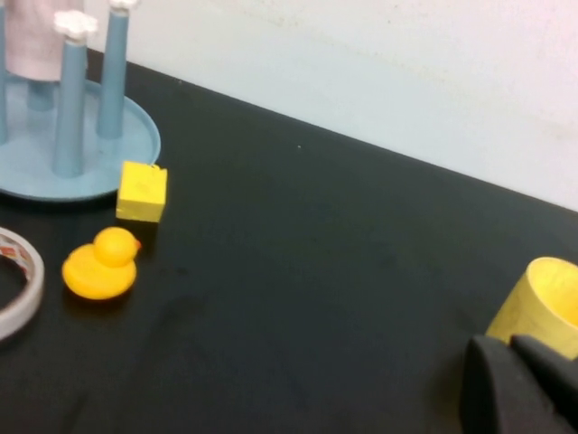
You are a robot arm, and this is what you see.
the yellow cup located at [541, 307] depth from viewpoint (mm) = 343
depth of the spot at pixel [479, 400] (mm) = 102
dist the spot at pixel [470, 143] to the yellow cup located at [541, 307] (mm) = 227
